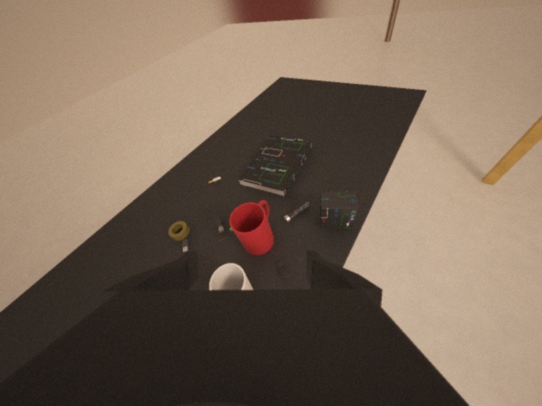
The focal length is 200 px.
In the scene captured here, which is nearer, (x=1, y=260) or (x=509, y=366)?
(x=509, y=366)

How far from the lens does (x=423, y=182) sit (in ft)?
4.082

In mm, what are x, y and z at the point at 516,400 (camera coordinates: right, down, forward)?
(817, 659, 671)

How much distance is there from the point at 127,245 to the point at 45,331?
237 mm

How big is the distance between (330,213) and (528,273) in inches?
43.63

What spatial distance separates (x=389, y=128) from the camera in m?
0.688

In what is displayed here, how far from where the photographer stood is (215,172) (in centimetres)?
70.8

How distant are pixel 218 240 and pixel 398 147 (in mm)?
608

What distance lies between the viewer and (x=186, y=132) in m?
2.118

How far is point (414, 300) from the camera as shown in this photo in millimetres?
886

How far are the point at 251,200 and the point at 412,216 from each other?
3.280 feet

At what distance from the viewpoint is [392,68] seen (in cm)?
217.8

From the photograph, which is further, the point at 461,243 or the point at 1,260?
the point at 1,260

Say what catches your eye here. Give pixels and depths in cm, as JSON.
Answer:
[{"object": "book", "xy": [276, 165], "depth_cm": 63.9}, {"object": "mug", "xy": [250, 222], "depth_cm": 50.8}, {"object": "bolt", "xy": [295, 211], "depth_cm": 53.2}, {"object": "cup", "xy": [229, 278], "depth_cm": 41.0}, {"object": "plug", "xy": [185, 244], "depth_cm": 53.6}]

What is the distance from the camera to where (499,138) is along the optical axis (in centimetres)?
134.7

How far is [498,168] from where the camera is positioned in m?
1.075

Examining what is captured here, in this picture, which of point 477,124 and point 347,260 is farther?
point 477,124

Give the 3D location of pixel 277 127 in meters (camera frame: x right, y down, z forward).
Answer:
(0.026, -0.305, 0.809)
